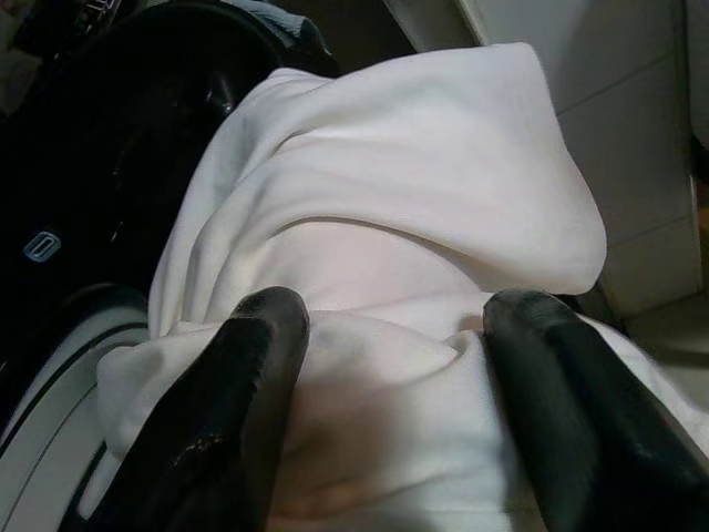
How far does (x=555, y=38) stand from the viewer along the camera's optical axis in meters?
0.32

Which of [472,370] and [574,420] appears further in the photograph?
[472,370]

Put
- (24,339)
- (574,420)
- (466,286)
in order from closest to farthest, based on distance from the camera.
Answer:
(574,420) → (466,286) → (24,339)

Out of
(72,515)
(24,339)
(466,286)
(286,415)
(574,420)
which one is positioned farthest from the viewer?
(72,515)

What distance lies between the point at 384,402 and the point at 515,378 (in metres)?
0.03

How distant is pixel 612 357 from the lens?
6.7 centimetres

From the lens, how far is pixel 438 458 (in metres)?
0.08

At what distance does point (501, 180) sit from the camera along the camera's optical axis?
0.15 m

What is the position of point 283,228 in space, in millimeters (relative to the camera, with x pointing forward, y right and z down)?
(131, -23, -13)

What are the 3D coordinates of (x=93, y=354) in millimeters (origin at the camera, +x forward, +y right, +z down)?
(354, -215, 66)

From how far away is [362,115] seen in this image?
14.8 centimetres

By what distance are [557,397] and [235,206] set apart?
0.11m

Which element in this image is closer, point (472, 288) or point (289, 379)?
point (289, 379)

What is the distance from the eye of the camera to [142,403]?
113 millimetres

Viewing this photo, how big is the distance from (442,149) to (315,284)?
67mm

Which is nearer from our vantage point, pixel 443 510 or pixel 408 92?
pixel 443 510

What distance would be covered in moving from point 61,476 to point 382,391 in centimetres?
47.9

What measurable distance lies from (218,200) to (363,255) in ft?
0.25

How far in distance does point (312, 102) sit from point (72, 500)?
49.2cm

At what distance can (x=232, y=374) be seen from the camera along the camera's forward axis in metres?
0.07

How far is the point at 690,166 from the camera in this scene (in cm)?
44.1

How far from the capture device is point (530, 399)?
7.7 centimetres

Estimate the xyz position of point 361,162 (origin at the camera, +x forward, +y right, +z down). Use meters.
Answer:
(0.141, 0.000, -0.035)
